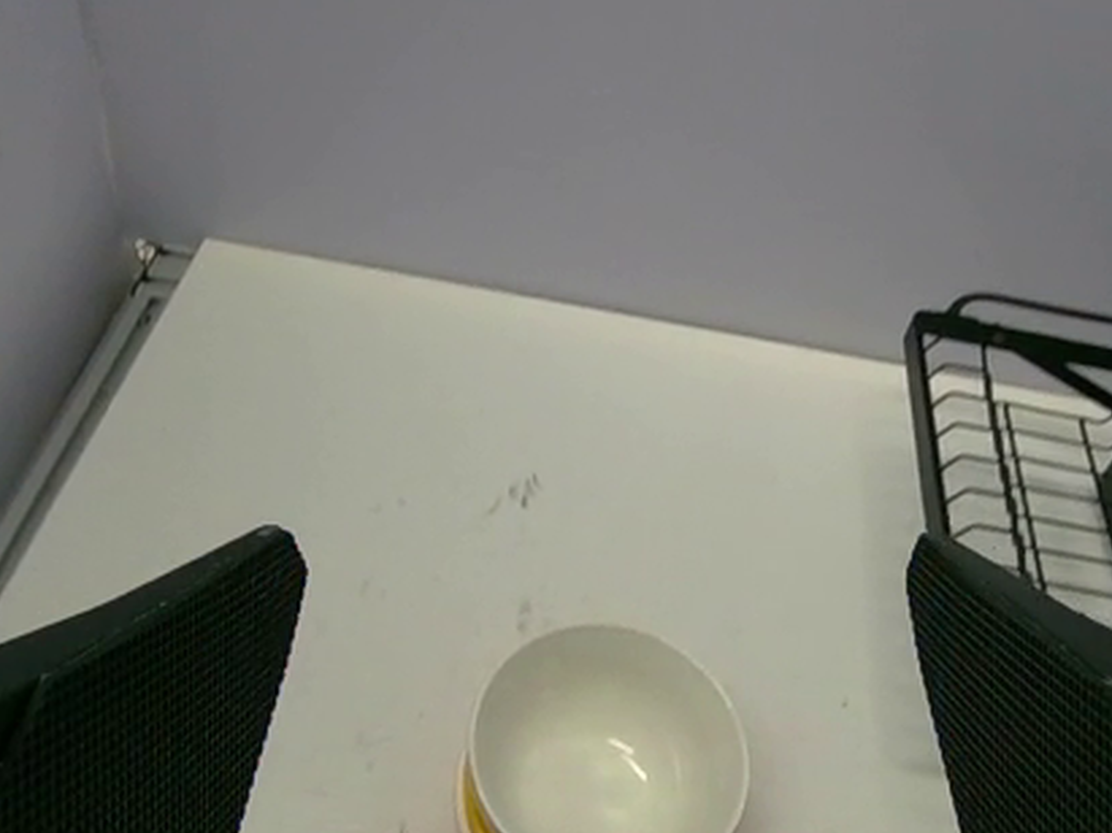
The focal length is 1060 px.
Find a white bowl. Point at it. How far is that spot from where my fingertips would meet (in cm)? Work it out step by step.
Where the fingertips would meet: at (600, 552), depth ~ 14.9 cm
White bowl: at (607, 755), depth ~ 46.9 cm
Ahead = object depth - fingertip depth = 46.9 - 14.9 = 32.0 cm
Right of the fingertips ~ -1.0 cm
Down from the fingertips ~ 12.9 cm
Distance = sqrt(ahead**2 + right**2 + down**2) = sqrt(32.0**2 + (-1.0)**2 + 12.9**2) = 34.5 cm
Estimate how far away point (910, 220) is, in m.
0.679
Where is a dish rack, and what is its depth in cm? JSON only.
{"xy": [1099, 453], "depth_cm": 72.4}
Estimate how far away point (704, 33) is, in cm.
59.8
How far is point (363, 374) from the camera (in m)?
0.669
